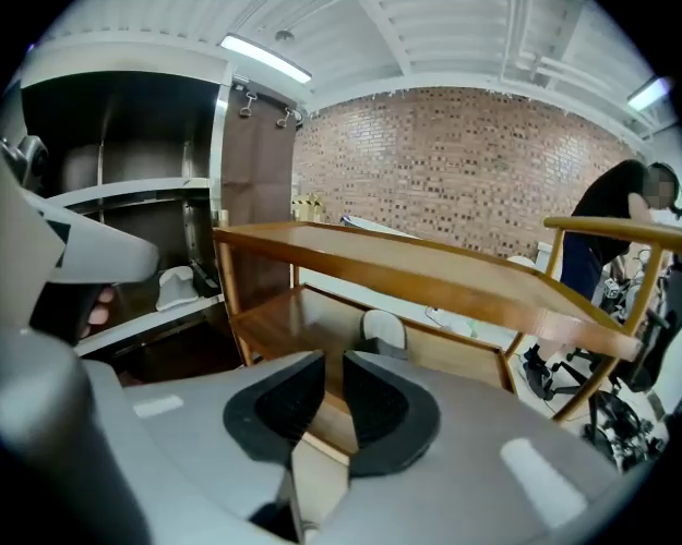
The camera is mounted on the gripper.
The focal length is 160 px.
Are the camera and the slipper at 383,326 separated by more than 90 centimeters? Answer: No.
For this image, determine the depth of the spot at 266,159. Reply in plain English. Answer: It's 40.7 centimeters away.
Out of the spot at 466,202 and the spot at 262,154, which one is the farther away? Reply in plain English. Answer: The spot at 466,202.
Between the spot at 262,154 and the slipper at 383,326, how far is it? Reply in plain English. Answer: Straight line: 57.5 centimeters.
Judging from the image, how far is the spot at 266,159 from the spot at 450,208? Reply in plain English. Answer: Best guess: 186.8 centimeters.
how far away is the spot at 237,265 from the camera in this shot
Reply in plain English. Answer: Estimated at 44.9 centimeters.
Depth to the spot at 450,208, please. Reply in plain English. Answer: The spot at 450,208 sits about 156.2 centimeters away.
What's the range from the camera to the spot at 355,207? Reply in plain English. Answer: That's 216.9 centimeters.
